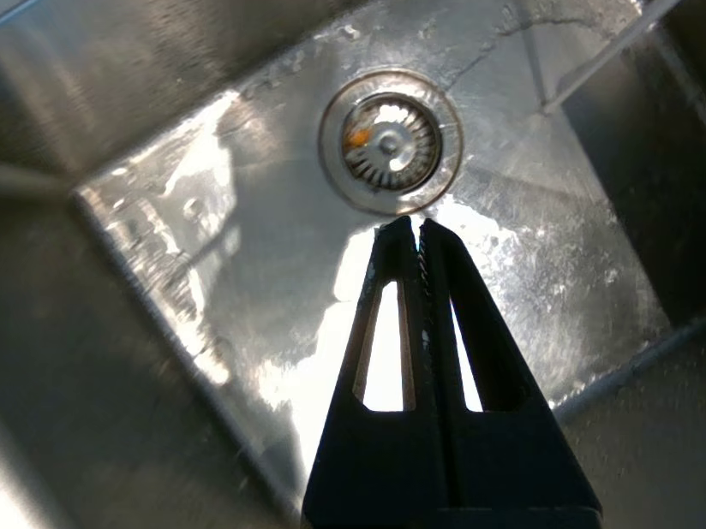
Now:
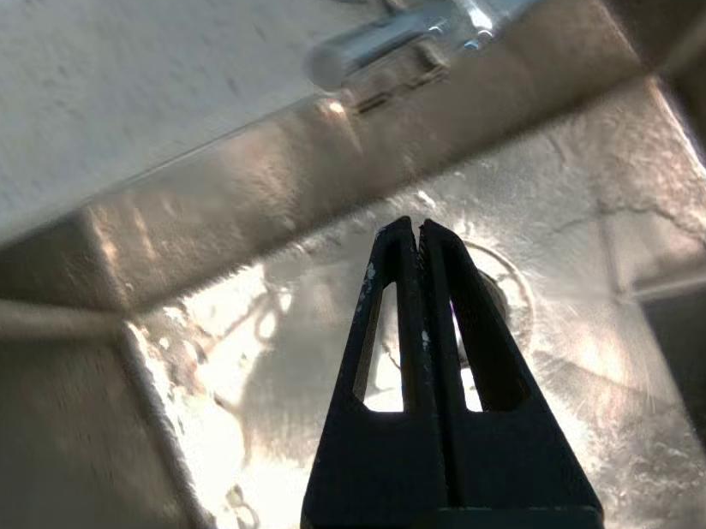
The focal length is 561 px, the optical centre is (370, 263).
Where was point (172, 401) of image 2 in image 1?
[138, 256]
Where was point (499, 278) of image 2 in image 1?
[430, 102]
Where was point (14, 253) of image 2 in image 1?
out of view
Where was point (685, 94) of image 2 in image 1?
out of view
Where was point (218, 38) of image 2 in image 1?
out of view
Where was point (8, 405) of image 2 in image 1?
out of view
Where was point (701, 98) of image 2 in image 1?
out of view
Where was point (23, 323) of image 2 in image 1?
out of view
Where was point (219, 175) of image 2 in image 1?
out of view
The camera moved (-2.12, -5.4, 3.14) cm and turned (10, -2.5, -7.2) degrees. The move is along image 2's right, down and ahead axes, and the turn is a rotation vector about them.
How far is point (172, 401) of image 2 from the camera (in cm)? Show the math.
Same point in image 1: (138, 256)
Lens distortion: small
Corrected for the turn = (138, 256) rotated by (-10, 2.5, 7.2) degrees = (161, 326)
Parallax in y = 326 - 401 = -75 px
Pixels from centre = 326 - 263 = 63 px
Depth = (focal length · move down - pixels from centre · move ahead) / parallax = (561 · (-5.4) - 63 · 3.14) / (-75) = (-3029.4 - 197.82) / (-75) = -3227.22 / (-75) = 43.0 cm
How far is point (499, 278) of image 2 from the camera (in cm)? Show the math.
Same point in image 1: (430, 102)
Lens distortion: small
Corrected for the turn = (430, 102) rotated by (-10, 2.5, 7.2) degrees = (466, 213)
Parallax in y = 213 - 278 = -65 px
Pixels from centre = 213 - 263 = -50 px
Depth = (focal length · move down - pixels from centre · move ahead) / parallax = (561 · (-5.4) - (-50) · 3.14) / (-65) = (-3029.4 - (-157)) / (-65) = -2872.4 / (-65) = 44.2 cm
